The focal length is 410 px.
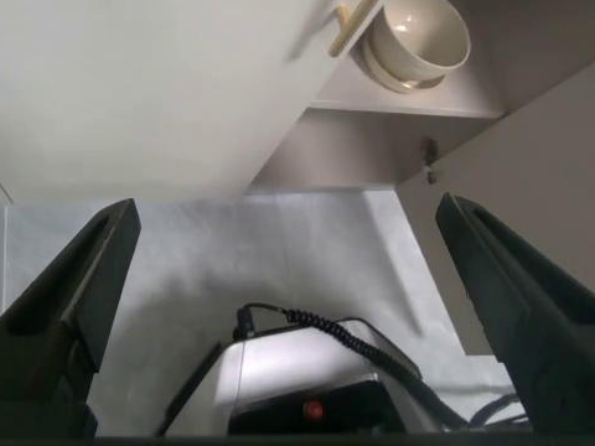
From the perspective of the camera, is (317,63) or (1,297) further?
(1,297)

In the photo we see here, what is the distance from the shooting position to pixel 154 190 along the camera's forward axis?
68.2cm

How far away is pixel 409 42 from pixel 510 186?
294 millimetres

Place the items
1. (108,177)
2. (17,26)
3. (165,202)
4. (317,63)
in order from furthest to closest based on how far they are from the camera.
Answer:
(165,202) > (108,177) > (317,63) > (17,26)

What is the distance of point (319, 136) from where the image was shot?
2.901 ft

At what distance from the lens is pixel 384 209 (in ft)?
3.46

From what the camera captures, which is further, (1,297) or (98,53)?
(1,297)

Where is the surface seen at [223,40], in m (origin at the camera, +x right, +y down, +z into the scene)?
(-0.067, -0.164, 0.359)

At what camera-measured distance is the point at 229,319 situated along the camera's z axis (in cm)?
82.7

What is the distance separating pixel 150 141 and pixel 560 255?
2.112 ft

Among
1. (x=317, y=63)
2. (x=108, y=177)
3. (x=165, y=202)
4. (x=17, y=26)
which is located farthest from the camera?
(x=165, y=202)

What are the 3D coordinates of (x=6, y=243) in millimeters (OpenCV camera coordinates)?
(-525, 37, 682)

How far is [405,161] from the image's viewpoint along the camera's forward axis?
3.019 ft

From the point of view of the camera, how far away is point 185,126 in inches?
19.65

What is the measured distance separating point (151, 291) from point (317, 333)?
1.149 feet

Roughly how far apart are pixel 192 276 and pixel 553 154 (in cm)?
66.1

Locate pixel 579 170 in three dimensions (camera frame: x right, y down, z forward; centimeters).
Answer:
(40.7, -7.6, 62.2)

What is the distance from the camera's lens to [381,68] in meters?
0.60

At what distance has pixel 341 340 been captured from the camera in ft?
2.10

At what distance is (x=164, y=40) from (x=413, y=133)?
663 mm

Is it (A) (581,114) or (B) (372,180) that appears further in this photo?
(B) (372,180)

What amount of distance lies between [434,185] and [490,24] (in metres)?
0.30

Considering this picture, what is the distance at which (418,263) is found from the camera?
1057 millimetres
